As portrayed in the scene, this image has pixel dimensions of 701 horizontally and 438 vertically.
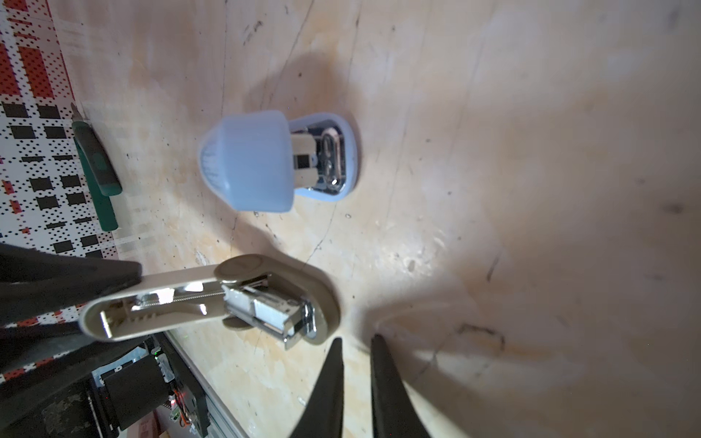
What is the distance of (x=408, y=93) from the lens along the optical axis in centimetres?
6.8

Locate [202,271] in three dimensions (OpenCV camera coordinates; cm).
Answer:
(-7.9, 2.8, 12.7)

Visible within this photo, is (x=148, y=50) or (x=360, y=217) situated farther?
(x=148, y=50)

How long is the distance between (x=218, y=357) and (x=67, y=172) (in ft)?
1.63

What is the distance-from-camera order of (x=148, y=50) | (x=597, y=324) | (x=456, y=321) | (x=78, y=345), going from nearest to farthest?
(x=597, y=324) → (x=456, y=321) → (x=78, y=345) → (x=148, y=50)

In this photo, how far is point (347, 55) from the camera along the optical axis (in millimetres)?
77

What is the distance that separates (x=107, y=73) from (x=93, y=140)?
0.492 ft

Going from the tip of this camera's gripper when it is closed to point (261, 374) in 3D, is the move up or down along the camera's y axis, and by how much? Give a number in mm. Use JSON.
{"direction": "down", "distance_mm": 57}

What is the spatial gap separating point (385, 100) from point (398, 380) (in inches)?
2.99

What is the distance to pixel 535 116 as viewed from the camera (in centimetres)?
5.3

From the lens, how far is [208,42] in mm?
124

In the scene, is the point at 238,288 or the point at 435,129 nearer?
the point at 435,129

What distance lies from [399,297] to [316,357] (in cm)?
6.8

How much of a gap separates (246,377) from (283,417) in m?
0.05

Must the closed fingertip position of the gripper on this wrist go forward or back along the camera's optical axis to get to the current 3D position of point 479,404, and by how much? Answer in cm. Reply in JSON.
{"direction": "back", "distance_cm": 1.8}

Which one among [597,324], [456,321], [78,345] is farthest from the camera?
[78,345]

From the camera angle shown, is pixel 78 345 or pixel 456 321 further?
pixel 78 345

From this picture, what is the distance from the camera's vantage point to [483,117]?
5.8 centimetres

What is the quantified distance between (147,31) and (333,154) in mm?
186

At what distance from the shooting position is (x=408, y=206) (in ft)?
0.25

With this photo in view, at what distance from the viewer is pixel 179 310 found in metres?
0.12

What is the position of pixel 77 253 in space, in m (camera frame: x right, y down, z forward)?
(-0.544, 0.072, 0.479)

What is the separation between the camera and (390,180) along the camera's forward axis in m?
0.08

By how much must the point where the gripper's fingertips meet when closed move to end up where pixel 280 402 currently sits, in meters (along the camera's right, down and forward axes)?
(-0.050, 0.069, 0.071)

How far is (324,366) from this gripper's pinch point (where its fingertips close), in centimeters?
2.2

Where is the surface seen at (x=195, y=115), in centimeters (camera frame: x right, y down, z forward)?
(-9.8, -5.7, 15.0)

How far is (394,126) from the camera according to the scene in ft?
0.24
